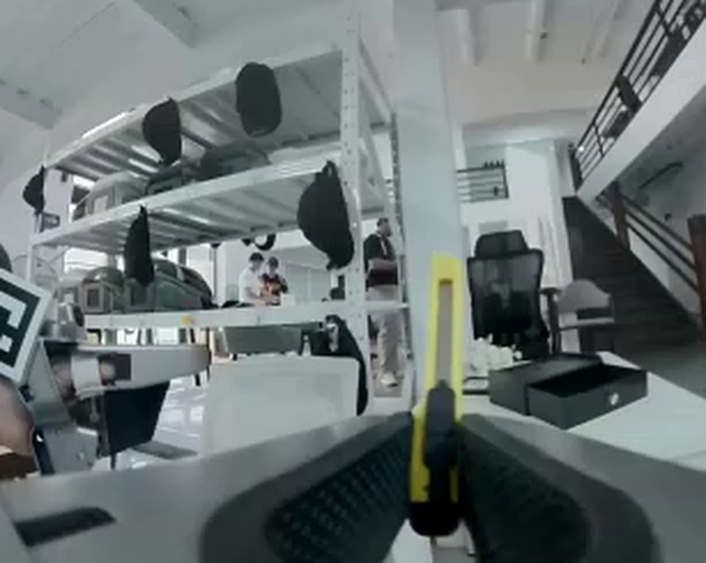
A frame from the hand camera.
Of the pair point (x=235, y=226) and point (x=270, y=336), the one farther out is point (x=270, y=336).
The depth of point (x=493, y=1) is 4.6 ft.
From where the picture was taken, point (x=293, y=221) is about 5.3 ft away.
